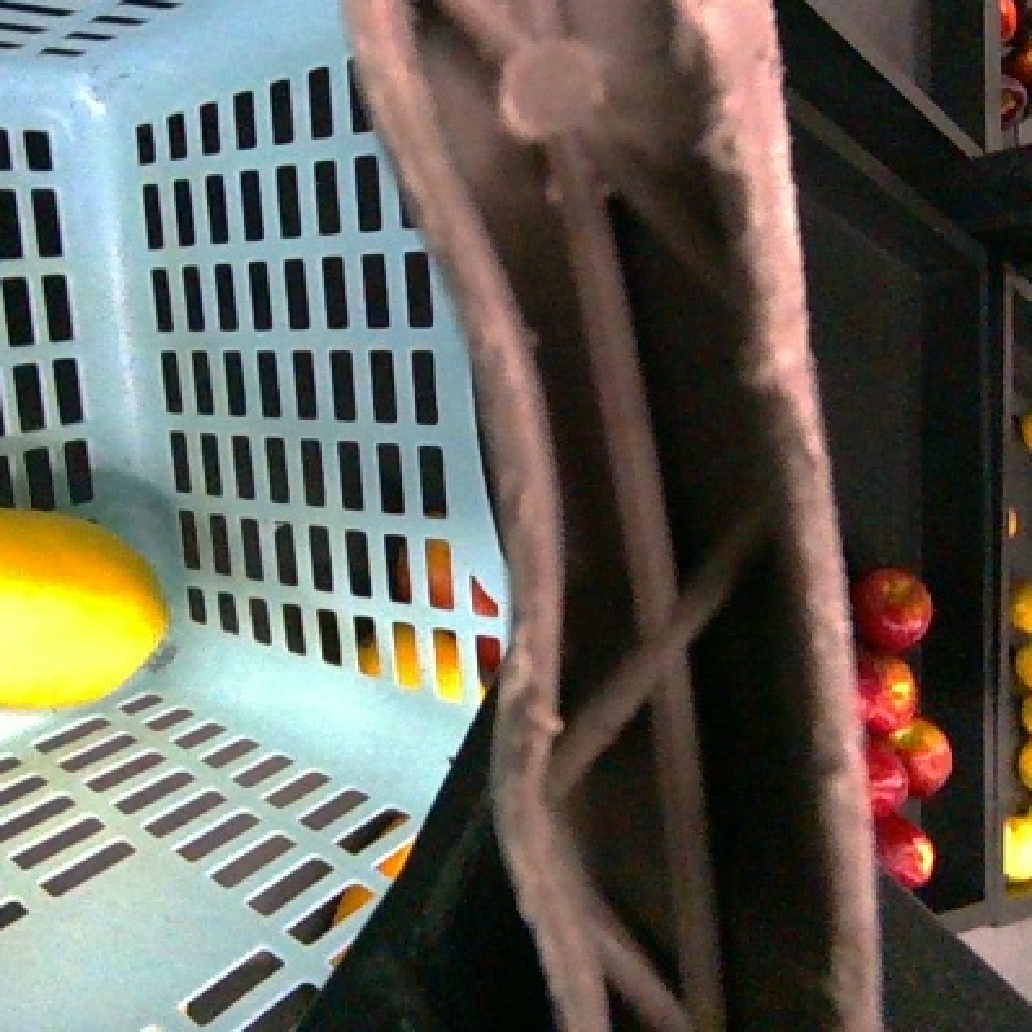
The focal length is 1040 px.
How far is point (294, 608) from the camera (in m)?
0.32
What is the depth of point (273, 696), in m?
0.32
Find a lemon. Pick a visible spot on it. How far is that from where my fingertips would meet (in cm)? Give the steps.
Where the fingertips would meet: at (577, 640), depth ≈ 10.2 cm
Lemon: at (11, 608), depth ≈ 26.5 cm
Forward = object depth - fingertip depth = 26.5 - 10.2 = 16.3 cm
Right of the fingertips ≈ -13.1 cm
Down from the fingertips ≈ 2.6 cm
Total distance = sqrt(forward^2 + right^2 + down^2) = sqrt(16.3^2 + (-13.1)^2 + 2.6^2) = 21.1 cm
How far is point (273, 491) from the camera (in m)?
0.31
